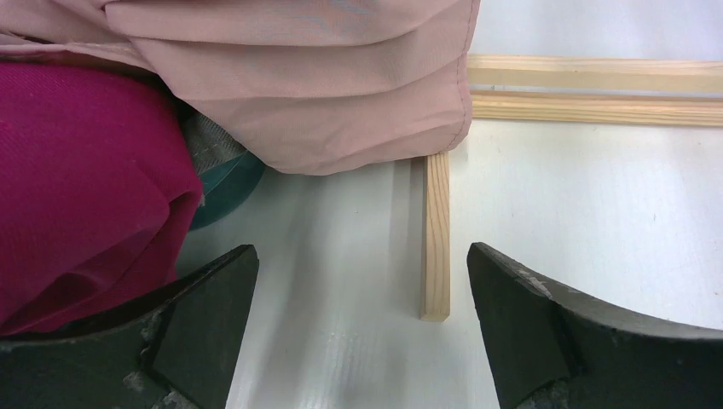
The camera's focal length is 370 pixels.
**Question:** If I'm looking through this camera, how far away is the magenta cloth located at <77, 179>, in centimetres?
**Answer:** 8.9cm.

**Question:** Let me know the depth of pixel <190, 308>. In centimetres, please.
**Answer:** Looks like 9.2cm.

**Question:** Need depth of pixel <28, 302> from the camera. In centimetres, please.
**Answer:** Roughly 8.1cm from the viewpoint.

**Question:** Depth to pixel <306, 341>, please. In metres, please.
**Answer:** Looks like 0.187m.

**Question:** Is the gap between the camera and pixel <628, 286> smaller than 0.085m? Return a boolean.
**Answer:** False

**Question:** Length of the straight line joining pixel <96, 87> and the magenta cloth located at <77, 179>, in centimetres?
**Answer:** 3.1cm or so.

